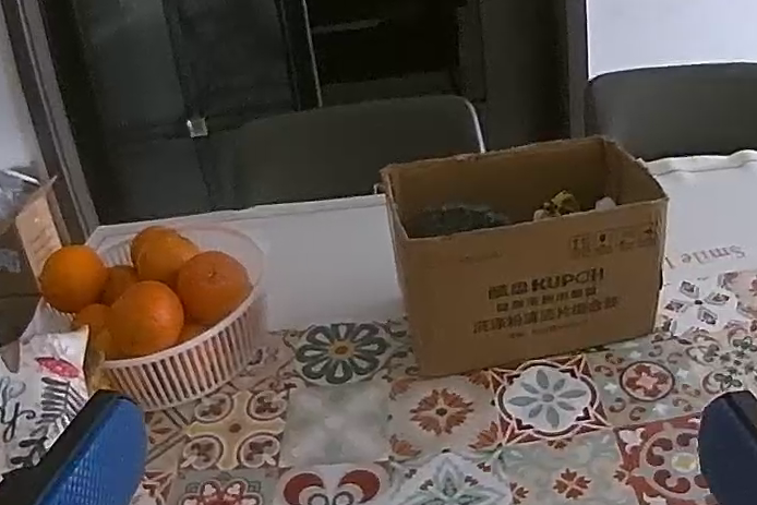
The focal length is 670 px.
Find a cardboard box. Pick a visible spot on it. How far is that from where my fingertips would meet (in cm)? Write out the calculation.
Where the fingertips would meet: pixel (420, 381), depth ~ 13.1 cm
Cardboard box: pixel (529, 289), depth ~ 56.6 cm
Forward = object depth - fingertip depth = 56.6 - 13.1 = 43.5 cm
Right of the fingertips ~ 9.2 cm
Down from the fingertips ~ 3.6 cm
Distance = sqrt(forward**2 + right**2 + down**2) = sqrt(43.5**2 + 9.2**2 + 3.6**2) = 44.6 cm
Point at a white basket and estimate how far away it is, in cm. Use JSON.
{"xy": [196, 368], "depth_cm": 58.0}
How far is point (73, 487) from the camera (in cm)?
8.3
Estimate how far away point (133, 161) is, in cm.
190.2
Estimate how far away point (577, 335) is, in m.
0.599
